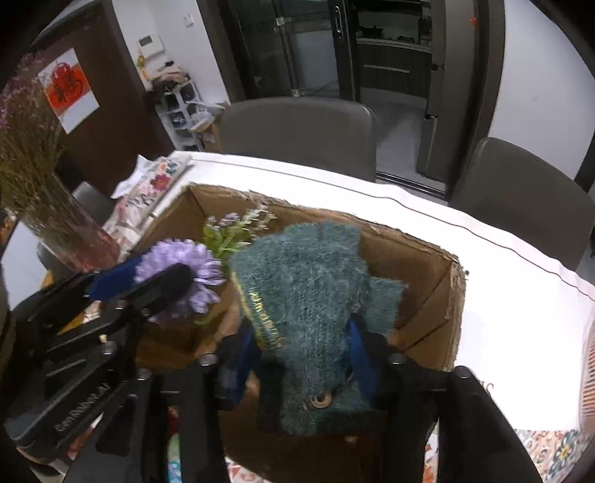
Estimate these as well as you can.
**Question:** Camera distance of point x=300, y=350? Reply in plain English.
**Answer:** 105 millimetres.

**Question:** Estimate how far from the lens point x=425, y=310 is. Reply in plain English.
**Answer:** 152 millimetres, roughly.

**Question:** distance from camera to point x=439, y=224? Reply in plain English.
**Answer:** That's 298 millimetres.

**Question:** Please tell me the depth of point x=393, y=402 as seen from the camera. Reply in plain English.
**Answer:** Roughly 64 millimetres.

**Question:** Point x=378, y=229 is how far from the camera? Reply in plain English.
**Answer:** Point x=378, y=229 sits about 128 millimetres away.

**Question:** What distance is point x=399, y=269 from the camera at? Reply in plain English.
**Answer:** About 142 millimetres.

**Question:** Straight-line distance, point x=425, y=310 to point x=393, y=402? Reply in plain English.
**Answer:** 107 millimetres

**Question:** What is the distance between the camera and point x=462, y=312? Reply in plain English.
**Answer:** About 94 millimetres.

